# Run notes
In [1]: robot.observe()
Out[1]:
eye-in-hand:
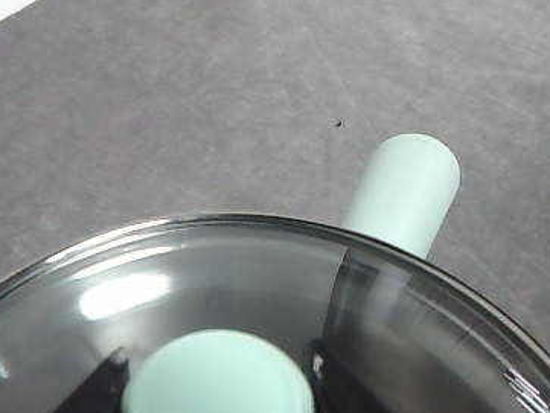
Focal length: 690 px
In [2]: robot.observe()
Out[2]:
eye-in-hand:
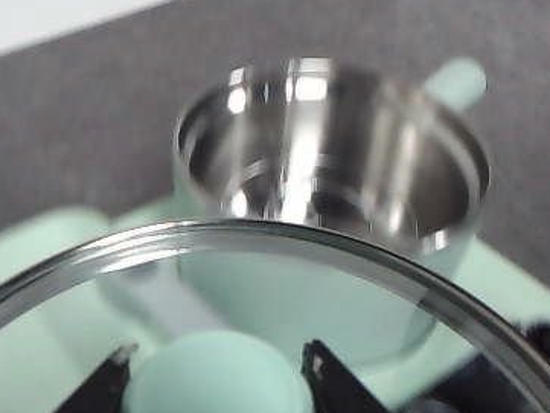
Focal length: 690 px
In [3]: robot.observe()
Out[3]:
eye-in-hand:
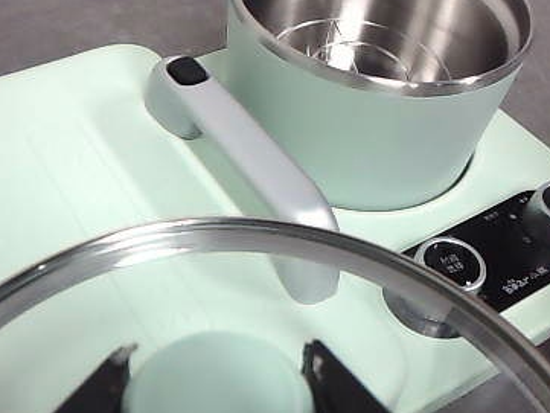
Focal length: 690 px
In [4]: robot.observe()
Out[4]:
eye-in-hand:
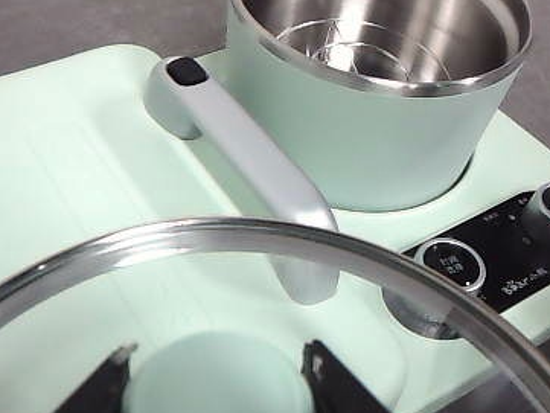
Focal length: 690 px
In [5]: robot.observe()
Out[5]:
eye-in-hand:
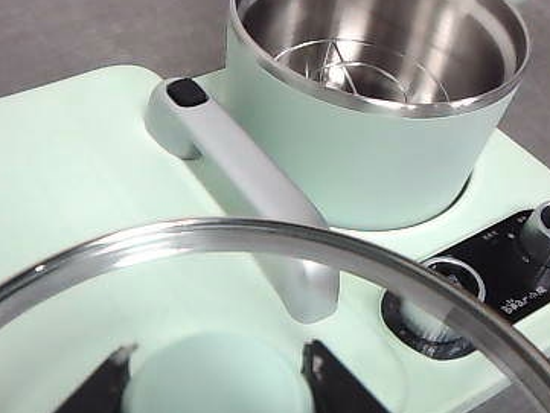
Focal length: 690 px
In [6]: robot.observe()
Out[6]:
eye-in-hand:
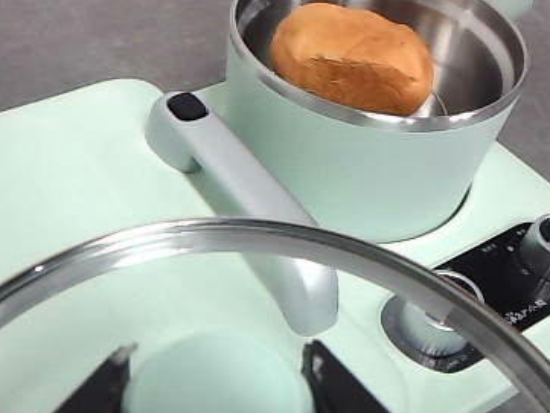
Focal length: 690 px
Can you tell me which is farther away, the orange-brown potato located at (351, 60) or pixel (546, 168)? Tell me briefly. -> I'd go with pixel (546, 168).
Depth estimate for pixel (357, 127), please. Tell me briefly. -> The depth is 32.6cm.
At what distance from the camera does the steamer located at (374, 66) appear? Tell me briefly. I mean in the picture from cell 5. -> It's 44.1cm away.
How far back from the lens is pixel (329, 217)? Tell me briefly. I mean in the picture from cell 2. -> It's about 41.0cm away.
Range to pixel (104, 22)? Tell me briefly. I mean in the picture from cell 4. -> Roughly 55.5cm.
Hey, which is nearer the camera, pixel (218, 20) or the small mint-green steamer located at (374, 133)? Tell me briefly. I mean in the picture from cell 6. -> The small mint-green steamer located at (374, 133).
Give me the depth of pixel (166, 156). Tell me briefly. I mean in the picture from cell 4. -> Around 34.7cm.
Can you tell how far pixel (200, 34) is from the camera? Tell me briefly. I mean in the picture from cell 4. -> I'd say 55.9cm.
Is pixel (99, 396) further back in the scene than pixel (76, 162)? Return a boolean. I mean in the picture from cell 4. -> False
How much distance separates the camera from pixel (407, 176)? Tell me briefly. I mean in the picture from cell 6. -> Approximately 34.8cm.
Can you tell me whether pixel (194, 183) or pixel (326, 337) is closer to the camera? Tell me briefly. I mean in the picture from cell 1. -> It looks like pixel (326, 337) is nearer.
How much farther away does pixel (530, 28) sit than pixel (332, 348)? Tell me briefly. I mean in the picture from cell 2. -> Roughly 43.6cm farther from the camera.
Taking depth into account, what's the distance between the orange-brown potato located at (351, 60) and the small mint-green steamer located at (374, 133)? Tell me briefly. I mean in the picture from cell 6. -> Straight line: 6.2cm.
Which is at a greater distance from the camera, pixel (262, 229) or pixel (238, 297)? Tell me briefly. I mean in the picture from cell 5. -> Pixel (238, 297), by depth.
